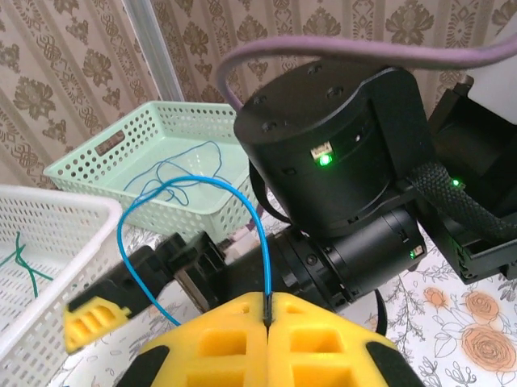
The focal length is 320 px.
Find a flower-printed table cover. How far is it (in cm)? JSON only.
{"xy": [453, 330], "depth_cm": 28.0}
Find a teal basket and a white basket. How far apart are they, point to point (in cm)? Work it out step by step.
Teal basket: pixel (158, 131), depth ~ 66.4 cm
White basket: pixel (67, 229), depth ~ 39.7 cm
Gap across the image ~ 18.1 cm
Depth gap = 66.4 - 39.7 = 26.7 cm
Straight-line distance = sqrt(gap across the image**2 + depth gap**2) = sqrt(18.1**2 + 26.7**2) = 32.3 cm
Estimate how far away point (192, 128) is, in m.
0.631
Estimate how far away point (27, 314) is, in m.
0.248
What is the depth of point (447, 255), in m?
0.151
